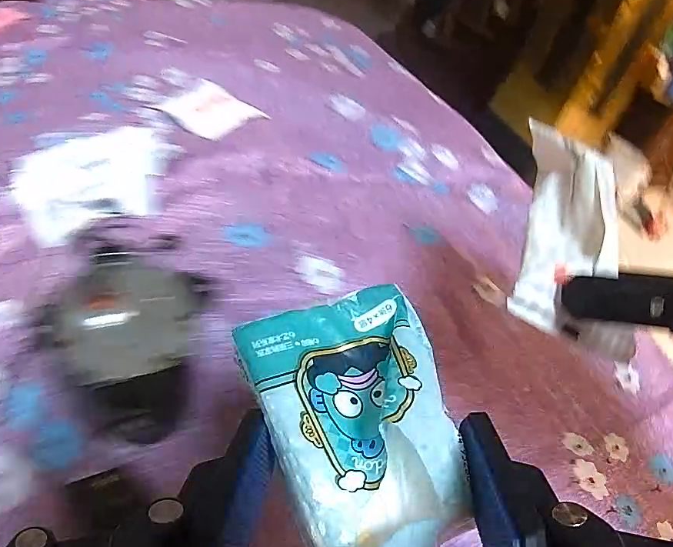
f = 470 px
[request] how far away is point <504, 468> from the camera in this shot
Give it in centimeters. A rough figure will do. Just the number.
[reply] 9
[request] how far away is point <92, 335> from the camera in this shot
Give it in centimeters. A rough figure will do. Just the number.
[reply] 15
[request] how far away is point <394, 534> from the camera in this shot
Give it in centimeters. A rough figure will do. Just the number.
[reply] 10
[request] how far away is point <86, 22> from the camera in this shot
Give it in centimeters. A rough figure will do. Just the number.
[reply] 45
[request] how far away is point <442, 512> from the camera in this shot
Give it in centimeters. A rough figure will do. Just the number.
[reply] 10
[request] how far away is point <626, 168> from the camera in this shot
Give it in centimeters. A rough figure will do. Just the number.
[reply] 204
